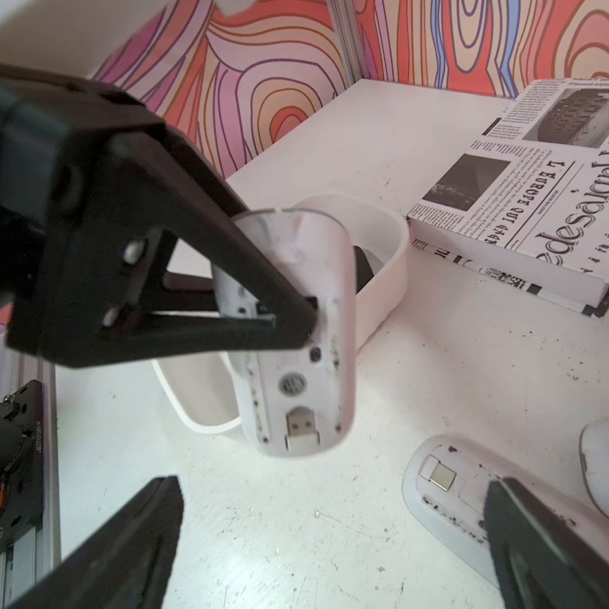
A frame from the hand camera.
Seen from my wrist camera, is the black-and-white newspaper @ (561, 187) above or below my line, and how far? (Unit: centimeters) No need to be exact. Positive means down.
-4

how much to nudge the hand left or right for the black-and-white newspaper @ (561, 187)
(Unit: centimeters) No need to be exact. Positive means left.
-20

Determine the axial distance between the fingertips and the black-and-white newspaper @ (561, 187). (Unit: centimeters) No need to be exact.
26

